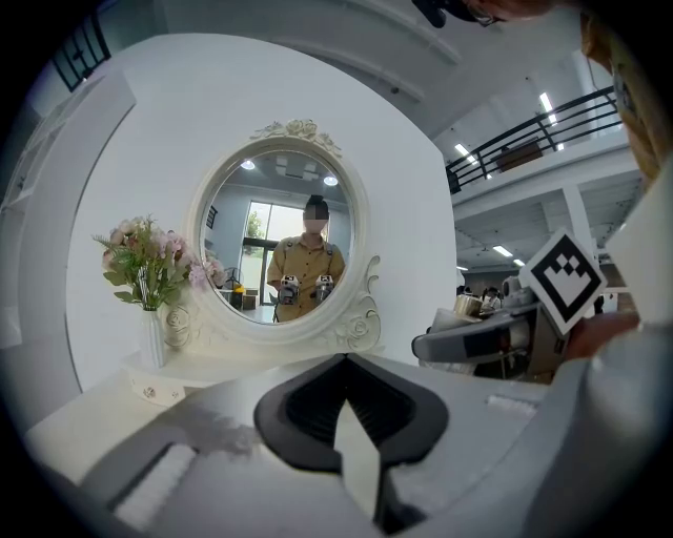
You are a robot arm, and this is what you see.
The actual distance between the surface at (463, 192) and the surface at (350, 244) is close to 287.7cm.
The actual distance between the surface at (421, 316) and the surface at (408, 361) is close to 18.9cm.
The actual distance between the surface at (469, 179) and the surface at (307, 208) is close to 357.9cm.
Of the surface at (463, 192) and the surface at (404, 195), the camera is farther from the surface at (463, 192).
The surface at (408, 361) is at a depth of 55.1cm.
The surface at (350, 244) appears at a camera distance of 47.6cm.
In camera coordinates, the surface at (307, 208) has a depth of 45.4cm.
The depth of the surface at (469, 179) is 230.4cm.
